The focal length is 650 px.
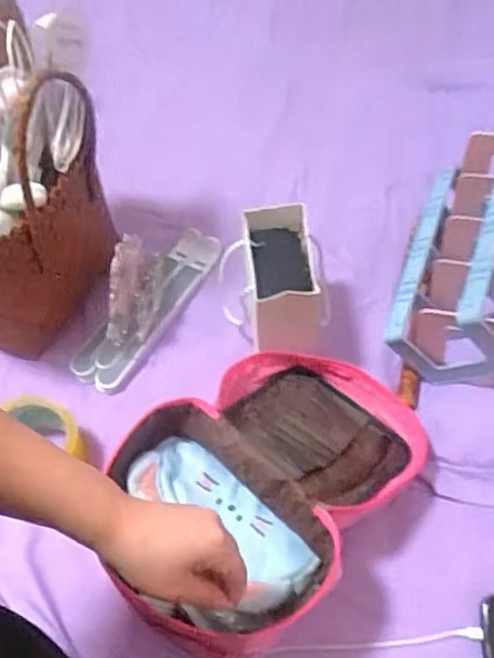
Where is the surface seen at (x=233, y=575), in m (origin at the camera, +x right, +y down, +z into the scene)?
(-0.010, 0.183, 0.460)

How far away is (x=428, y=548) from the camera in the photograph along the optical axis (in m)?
0.670

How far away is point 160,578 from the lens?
0.420 metres

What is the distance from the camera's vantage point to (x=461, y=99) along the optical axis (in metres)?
1.086

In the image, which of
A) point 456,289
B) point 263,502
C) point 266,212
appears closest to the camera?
point 263,502

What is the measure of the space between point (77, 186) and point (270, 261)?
230 mm

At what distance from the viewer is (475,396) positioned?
2.486ft

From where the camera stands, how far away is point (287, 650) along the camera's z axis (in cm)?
61.7

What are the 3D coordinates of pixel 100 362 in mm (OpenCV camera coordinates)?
(-181, 45, 815)

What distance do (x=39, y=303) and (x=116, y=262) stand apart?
0.335 ft

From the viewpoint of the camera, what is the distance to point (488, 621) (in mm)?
624

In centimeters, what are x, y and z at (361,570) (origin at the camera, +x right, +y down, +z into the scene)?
(12.0, 25.3, 64.9)

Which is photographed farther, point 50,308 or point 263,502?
point 50,308

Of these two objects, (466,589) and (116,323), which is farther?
(116,323)

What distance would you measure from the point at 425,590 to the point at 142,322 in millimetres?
456

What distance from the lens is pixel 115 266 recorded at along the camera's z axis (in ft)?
2.548

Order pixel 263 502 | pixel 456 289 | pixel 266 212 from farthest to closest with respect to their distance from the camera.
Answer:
1. pixel 266 212
2. pixel 456 289
3. pixel 263 502

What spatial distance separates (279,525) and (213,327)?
30.3 centimetres

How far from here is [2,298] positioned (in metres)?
0.733

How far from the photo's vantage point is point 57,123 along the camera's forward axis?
2.332 ft

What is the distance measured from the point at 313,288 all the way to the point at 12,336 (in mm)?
357

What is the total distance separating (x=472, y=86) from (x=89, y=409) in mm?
748

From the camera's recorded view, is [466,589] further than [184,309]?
No
